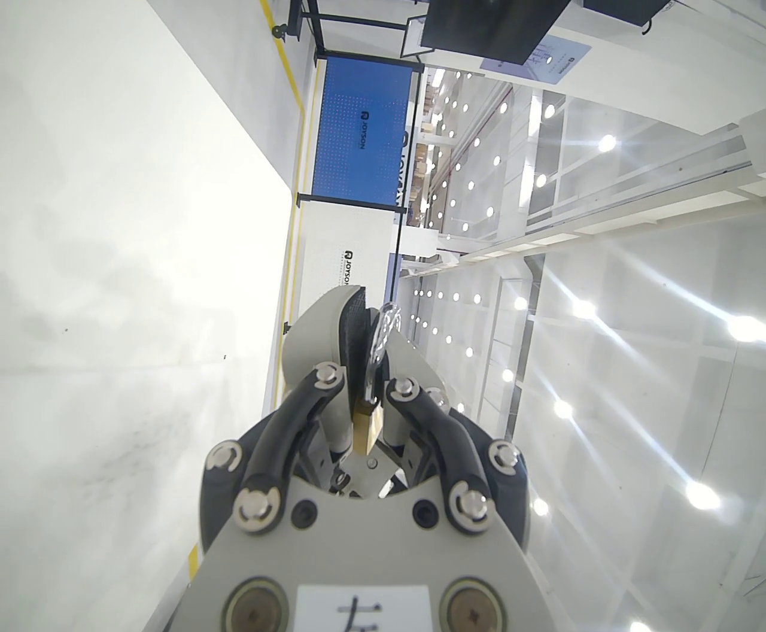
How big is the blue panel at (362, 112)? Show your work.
Real size ≈ 140.9 cm
Endpoints: (351, 199), (369, 62)
Size in pixels = √((369 − 351)² + (199 − 62)²) = 138 px
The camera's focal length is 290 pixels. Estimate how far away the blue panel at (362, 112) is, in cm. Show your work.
Depth = focal length × real size ÷ size in pixels = 290 × 140.9 ÷ 138 = 296.1 cm
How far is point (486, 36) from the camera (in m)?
1.900
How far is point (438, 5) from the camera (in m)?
1.721
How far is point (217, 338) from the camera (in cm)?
38.5
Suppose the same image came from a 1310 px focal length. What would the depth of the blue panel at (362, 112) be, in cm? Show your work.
Depth = focal length × real size ÷ size in pixels = 1310 × 140.9 ÷ 138 = 1337.5 cm
